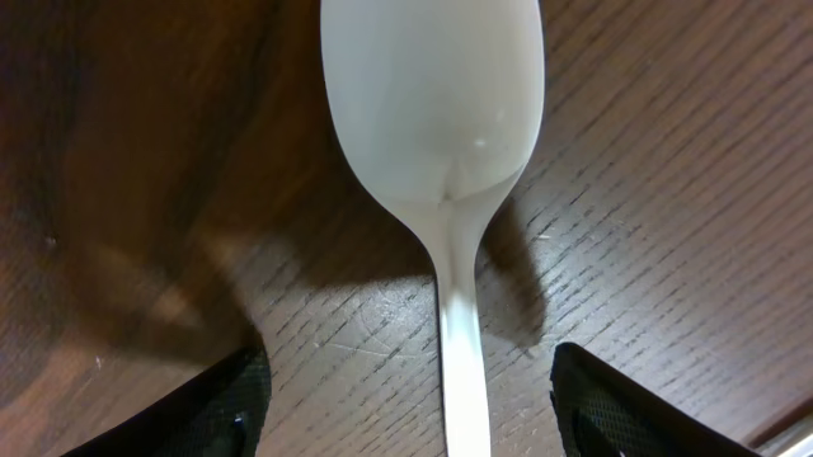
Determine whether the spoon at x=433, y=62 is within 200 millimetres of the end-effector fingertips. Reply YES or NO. YES
